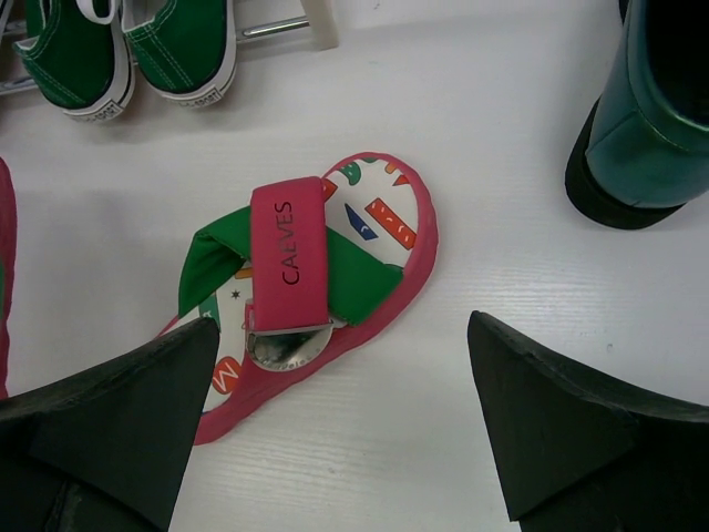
If you crop this photo from the top edge downward, is the pink-red patterned flip-flop located at <301, 274> the last of the two to be cut away, compared with the green sneaker located at <183, 41>?
yes

Sweeping the pink-red patterned flip-flop located at <301, 274> closer to the glossy dark teal dress shoe located at <638, 163>: fingers go on which side of the pink-red patterned flip-flop located at <301, 274>, left or right, in the camera view?
left

Is the green sneaker located at <183, 41> inside a full-height crop that spans from the image's left edge to the gripper?
yes

If the pink-red patterned flip-flop located at <301, 274> were nudged slightly to the left from the camera's view, would the pink-red patterned flip-flop located at <301, 274> and the green sneaker located at <183, 41> end up closer together or further apart?
closer together

If a scanner read the photo column by column starting from the right, which would it reach first: the chrome rod located at <267, 30> or the glossy dark teal dress shoe located at <638, 163>?
the glossy dark teal dress shoe

